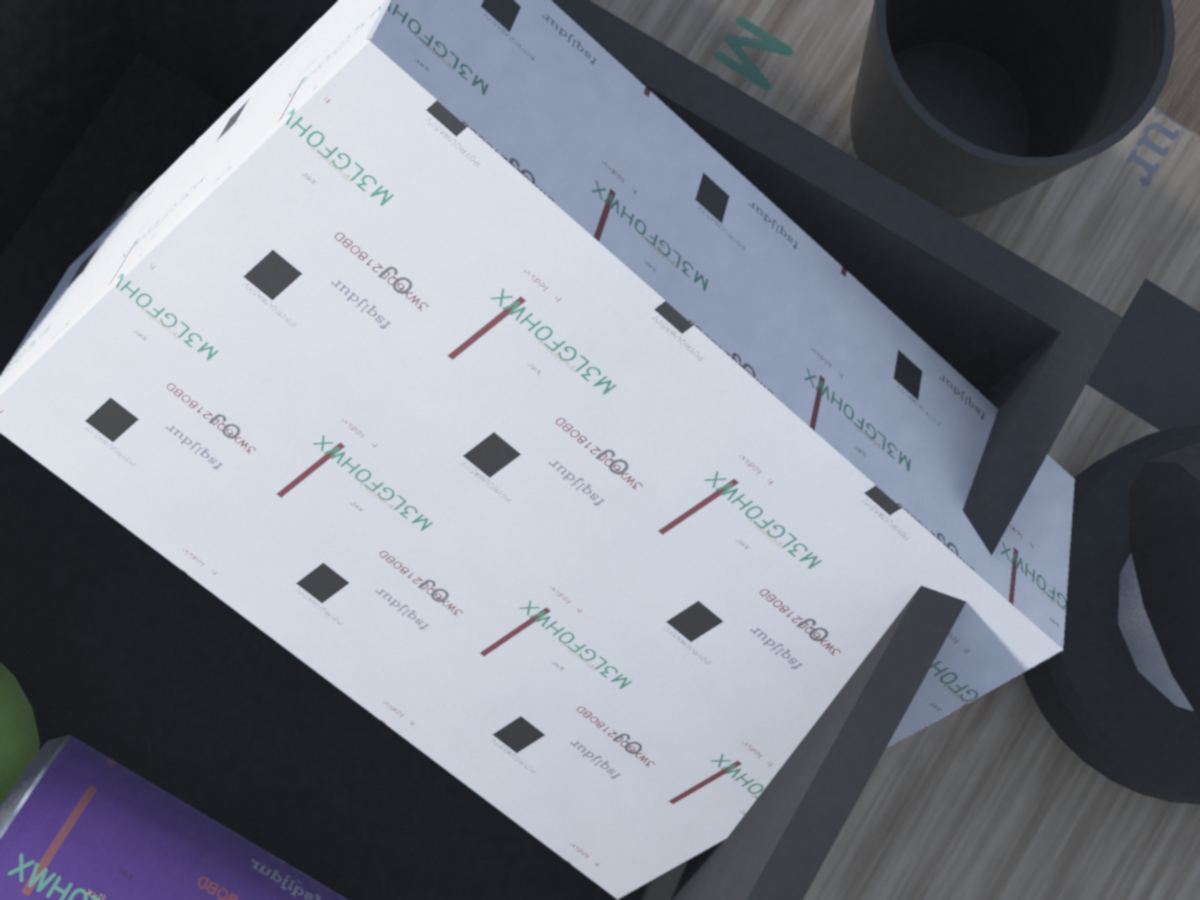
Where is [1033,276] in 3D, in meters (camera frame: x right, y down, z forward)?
(0.104, -0.041, 0.569)

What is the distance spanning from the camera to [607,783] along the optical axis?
617 millimetres

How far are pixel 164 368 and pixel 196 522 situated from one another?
0.157 feet

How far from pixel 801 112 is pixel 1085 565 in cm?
18.1

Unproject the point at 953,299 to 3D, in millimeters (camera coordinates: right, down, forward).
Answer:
(87, -37, 586)

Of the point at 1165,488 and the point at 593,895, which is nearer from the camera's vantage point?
the point at 1165,488

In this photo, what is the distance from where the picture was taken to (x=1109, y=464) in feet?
2.485

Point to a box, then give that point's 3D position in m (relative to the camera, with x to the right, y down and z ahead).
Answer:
[530,427], at (-0.016, -0.005, 0.544)

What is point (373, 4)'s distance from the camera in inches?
20.04

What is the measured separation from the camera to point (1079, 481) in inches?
29.90

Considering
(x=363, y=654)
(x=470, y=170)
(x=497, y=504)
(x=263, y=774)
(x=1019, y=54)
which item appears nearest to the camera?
(x=470, y=170)

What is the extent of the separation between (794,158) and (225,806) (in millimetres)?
297

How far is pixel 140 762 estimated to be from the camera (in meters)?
0.738

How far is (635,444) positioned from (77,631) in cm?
27.1

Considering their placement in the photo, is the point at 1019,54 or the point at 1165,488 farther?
the point at 1019,54

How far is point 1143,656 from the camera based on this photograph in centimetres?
73.5

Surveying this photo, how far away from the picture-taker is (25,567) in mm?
745

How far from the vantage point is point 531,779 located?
62.2cm
